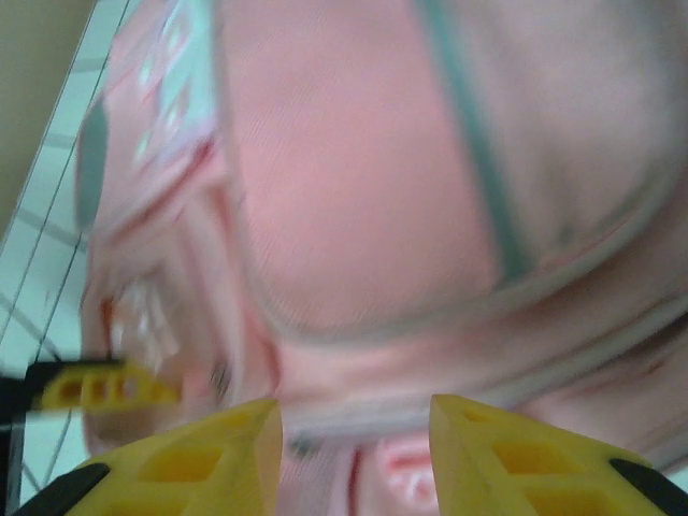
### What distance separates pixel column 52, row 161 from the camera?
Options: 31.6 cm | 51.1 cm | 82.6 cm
51.1 cm

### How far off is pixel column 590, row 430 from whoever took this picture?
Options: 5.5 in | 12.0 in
5.5 in

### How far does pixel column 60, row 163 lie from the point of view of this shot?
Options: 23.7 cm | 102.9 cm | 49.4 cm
49.4 cm

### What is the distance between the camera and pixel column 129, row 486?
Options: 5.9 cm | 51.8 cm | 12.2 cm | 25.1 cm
5.9 cm

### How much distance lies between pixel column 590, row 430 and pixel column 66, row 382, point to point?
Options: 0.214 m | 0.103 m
0.214 m

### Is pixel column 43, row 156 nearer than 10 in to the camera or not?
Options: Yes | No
No

